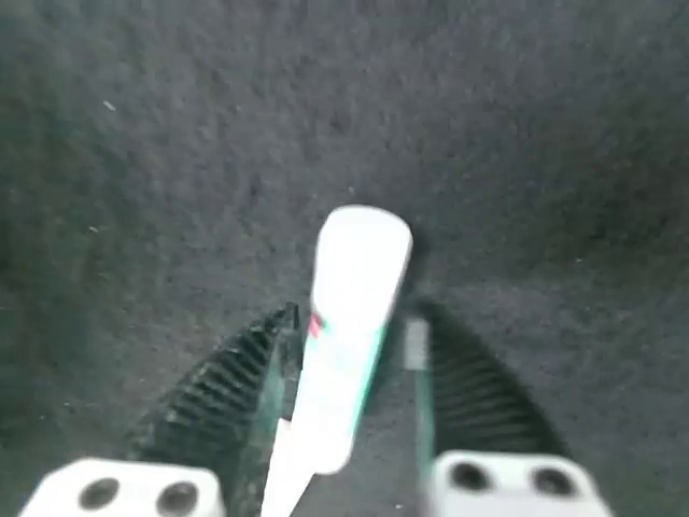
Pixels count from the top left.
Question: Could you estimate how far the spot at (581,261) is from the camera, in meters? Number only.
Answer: 0.126

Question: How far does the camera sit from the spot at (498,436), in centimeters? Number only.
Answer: 8.6

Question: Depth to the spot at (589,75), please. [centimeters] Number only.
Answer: 10.3

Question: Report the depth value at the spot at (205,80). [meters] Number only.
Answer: 0.110

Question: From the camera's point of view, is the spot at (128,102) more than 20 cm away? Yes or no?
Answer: No.

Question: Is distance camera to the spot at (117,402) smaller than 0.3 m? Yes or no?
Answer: Yes.

